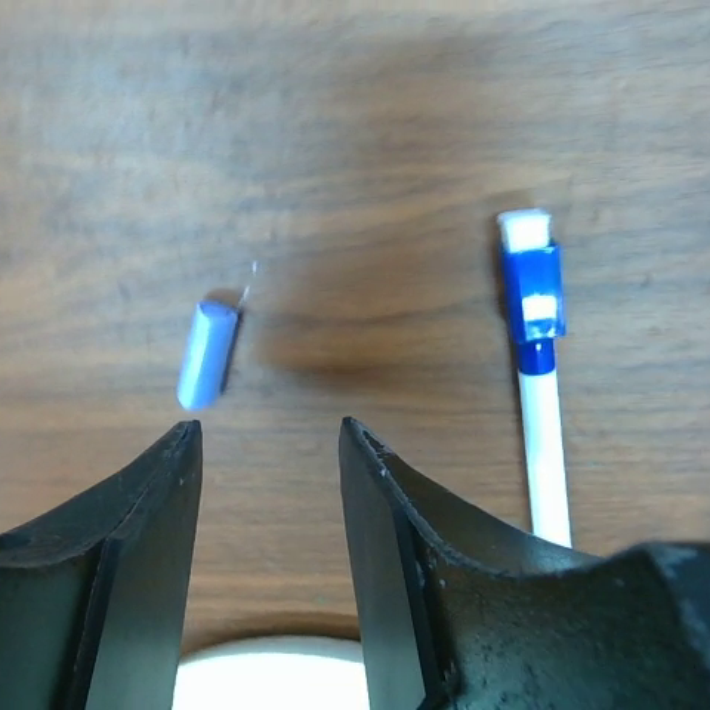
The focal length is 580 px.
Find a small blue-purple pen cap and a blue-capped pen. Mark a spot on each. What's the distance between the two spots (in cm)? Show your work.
Small blue-purple pen cap: pixel (213, 326), depth ≈ 16.3 cm
Blue-capped pen: pixel (530, 252), depth ≈ 13.3 cm
Difference across the image ≈ 7.7 cm
Depth difference = 16.3 − 13.3 = 3.0 cm
Total distance = √(difference across the image² + depth difference²) = √(7.7² + 3.0²) = 8.3 cm
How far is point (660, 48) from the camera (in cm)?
12.4
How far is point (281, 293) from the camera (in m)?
0.165
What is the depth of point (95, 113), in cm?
15.7
